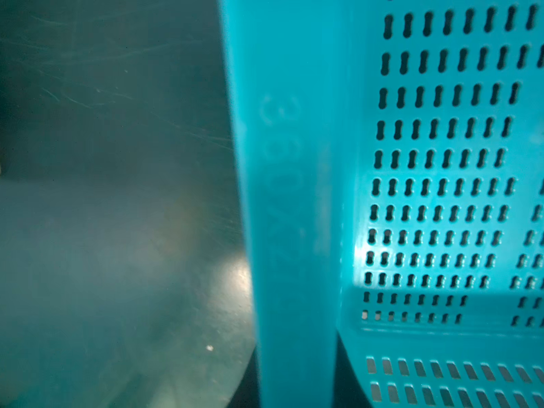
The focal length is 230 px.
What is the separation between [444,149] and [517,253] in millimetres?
85

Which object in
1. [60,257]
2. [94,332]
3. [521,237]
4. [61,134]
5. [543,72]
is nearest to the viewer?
[543,72]

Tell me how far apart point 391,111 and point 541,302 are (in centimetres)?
16.5

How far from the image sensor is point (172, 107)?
159 millimetres

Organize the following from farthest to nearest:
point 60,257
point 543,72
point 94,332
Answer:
point 94,332
point 60,257
point 543,72

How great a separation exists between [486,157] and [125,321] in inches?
12.48

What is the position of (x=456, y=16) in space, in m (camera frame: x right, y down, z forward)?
(0.095, -0.090, 0.105)

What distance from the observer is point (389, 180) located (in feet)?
0.459

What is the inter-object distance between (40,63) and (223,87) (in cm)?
13.6

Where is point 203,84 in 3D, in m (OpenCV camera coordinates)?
(-0.044, -0.073, 0.149)

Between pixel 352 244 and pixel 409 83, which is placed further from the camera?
pixel 352 244

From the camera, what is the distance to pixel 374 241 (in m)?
0.154

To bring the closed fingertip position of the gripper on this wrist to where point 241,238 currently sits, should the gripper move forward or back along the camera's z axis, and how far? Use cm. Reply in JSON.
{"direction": "forward", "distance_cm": 8.3}

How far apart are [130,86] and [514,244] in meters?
0.274

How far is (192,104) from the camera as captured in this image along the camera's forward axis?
0.510 ft

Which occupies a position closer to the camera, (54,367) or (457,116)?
(457,116)

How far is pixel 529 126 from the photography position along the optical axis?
0.114 meters

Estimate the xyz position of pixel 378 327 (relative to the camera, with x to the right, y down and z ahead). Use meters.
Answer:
(0.081, 0.088, 0.172)

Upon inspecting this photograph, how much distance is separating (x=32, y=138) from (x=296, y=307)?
24.9cm

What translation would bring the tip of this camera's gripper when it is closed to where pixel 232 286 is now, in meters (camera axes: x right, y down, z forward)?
(-0.039, 0.018, 0.100)

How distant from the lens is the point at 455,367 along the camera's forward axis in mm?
152

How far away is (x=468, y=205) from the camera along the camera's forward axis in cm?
13.4

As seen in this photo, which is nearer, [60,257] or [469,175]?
[469,175]

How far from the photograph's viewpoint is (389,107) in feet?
0.406

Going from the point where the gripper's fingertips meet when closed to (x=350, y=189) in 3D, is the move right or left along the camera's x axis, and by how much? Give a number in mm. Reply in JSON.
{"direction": "right", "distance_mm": 43}

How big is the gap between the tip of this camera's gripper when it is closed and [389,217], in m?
0.096

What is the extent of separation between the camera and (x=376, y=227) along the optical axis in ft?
0.486
